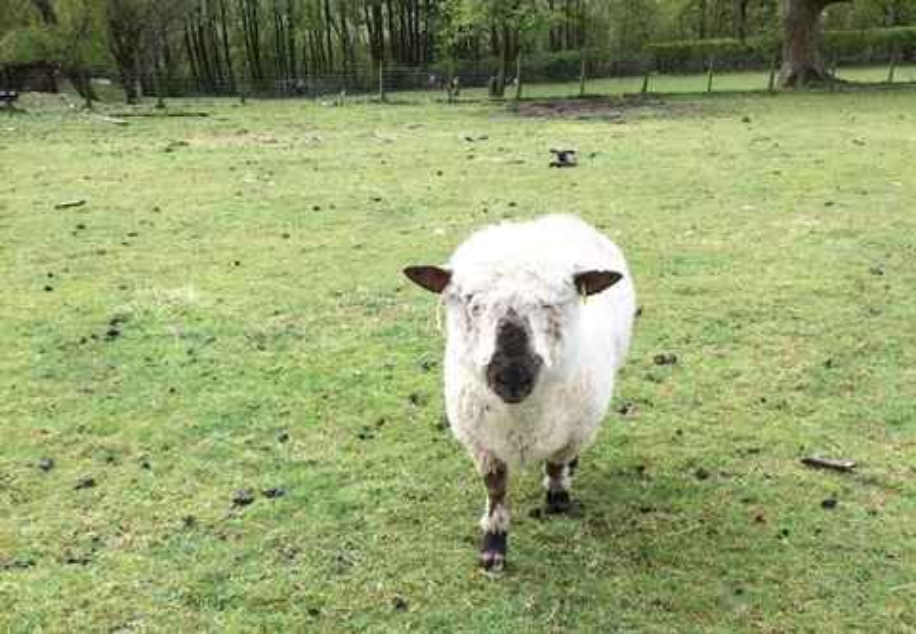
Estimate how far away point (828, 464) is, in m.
5.191
